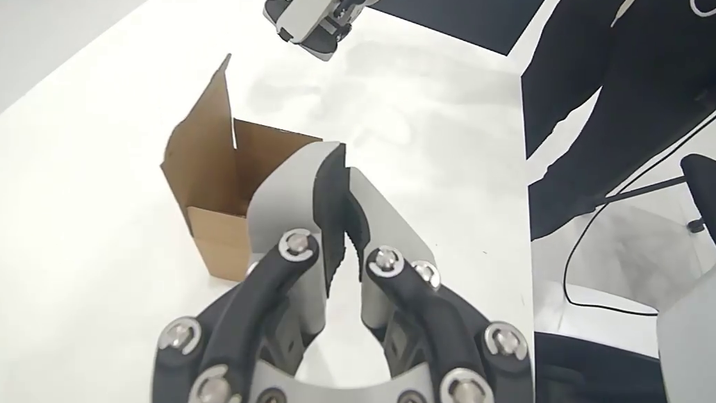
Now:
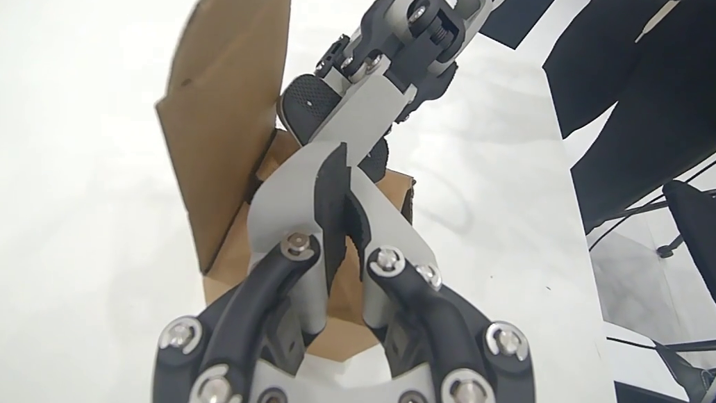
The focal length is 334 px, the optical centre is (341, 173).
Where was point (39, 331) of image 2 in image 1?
[133, 282]
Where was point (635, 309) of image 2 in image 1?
[660, 284]
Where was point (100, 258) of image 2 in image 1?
[165, 238]
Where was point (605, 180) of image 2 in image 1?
[598, 160]
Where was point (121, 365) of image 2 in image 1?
[182, 300]
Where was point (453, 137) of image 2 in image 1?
[420, 138]
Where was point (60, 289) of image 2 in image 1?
[143, 257]
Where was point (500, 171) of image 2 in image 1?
[459, 162]
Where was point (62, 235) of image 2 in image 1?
[141, 224]
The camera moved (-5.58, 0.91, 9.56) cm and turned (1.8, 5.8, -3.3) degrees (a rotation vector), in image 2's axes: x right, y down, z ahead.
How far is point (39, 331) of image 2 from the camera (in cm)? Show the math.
In image 1: (133, 282)
Lens distortion: too large to triangulate
Depth by eye ≈ 15.9 cm
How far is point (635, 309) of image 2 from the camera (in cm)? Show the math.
In image 1: (660, 284)
Lens distortion: too large to triangulate
Depth by eye ≈ 119.1 cm
